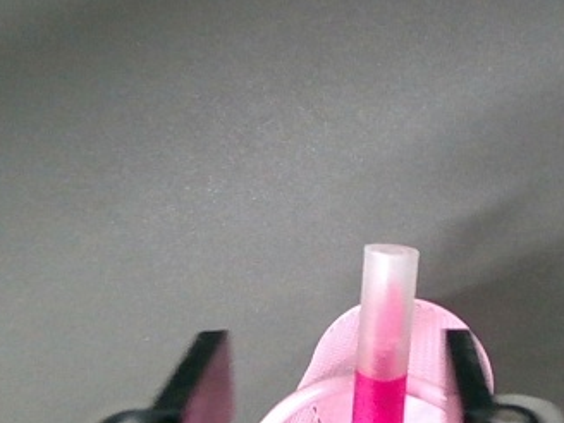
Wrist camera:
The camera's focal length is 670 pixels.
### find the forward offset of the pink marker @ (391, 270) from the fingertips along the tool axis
1.8 cm

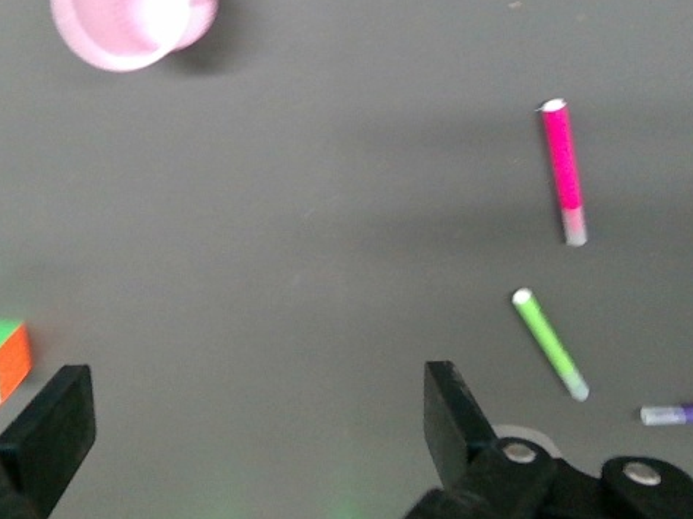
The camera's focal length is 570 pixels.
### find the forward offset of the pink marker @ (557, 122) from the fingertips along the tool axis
31.2 cm

